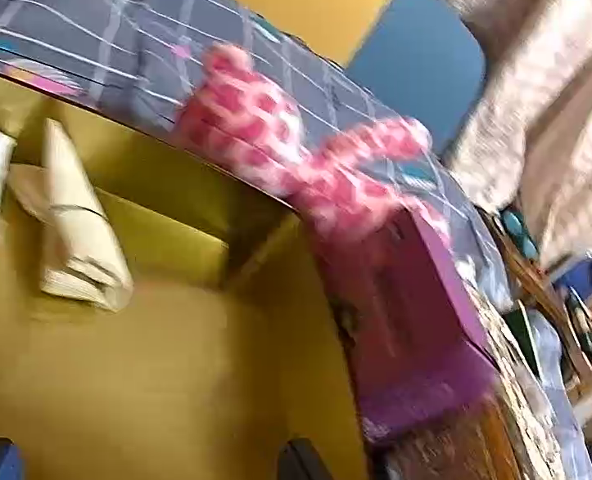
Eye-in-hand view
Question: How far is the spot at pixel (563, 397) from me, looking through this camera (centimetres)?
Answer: 92.2 cm

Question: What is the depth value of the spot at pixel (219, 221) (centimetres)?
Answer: 34.1 cm

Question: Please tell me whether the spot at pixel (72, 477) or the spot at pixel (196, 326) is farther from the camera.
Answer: the spot at pixel (196, 326)

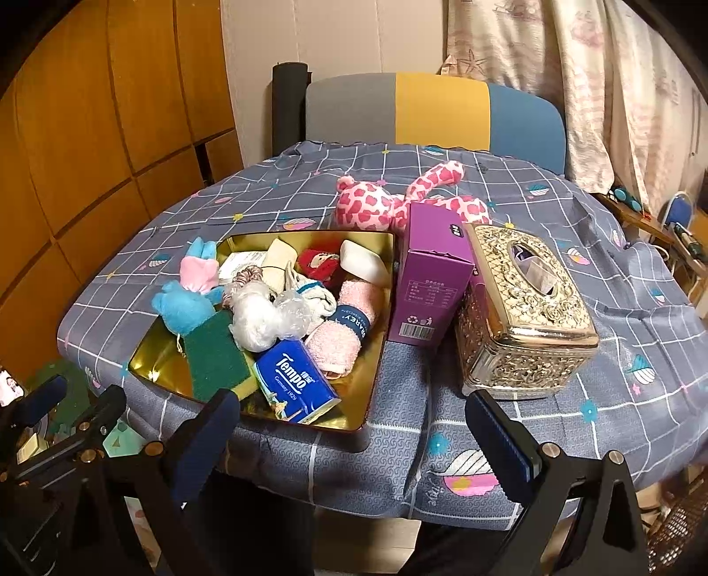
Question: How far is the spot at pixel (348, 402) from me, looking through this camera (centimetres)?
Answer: 24.6 cm

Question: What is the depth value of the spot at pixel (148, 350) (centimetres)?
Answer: 26.5 cm

